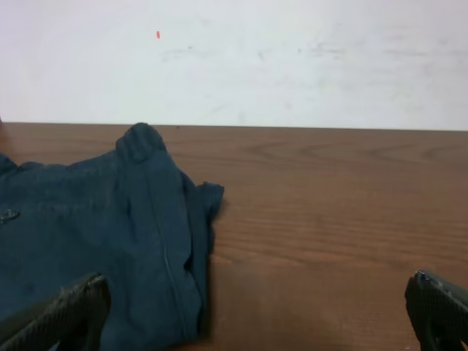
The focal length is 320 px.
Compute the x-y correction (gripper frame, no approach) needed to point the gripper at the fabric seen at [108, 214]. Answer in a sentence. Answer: Aligning the claw with the fabric seen at [108, 214] in the gripper frame takes 0.134 m left and 0.082 m down.
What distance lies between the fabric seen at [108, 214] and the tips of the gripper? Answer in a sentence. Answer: Distance from the claw tips to the fabric seen at [108, 214] is estimated at 0.228 m.
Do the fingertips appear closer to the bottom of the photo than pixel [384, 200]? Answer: Yes.
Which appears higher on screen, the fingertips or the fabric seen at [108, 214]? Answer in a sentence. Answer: In the camera image, the fabric seen at [108, 214] appears higher than the fingertips.
